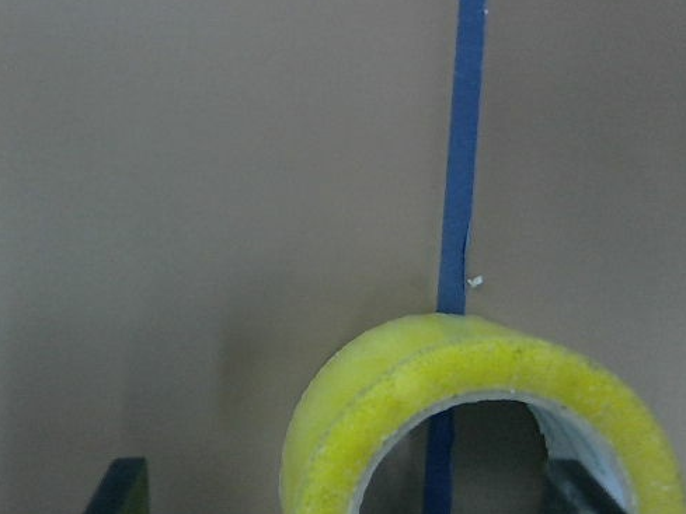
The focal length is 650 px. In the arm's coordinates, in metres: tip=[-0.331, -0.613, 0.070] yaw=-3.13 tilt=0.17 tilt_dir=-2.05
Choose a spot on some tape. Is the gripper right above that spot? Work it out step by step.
Tape: pixel (413, 369)
Where the gripper would land: (332, 457)
Gap right in the picture ≈ 0.023 m
Gap up in the picture ≈ 0.023 m
Picture right, in the arm's axes = (cos(yaw), sin(yaw)) = (cos(-3.13), sin(-3.13)) = (-1.000, -0.012)
Picture up, in the arm's axes = (-sin(yaw), cos(yaw)) = (0.012, -1.000)
Move = gap right · picture right + gap up · picture up = 0.023 · (-1.000, -0.012) + 0.023 · (0.012, -1.000) = (-0.023, -0.023) m
Target = tip + move = (-0.331, -0.613) + (-0.023, -0.023) = (-0.354, -0.636) m
Length of the move = √((-0.023)² + (-0.023)²) = 0.033 m
Lined up (within 0.02 m)? 0.033 ≥ 0.02, so no
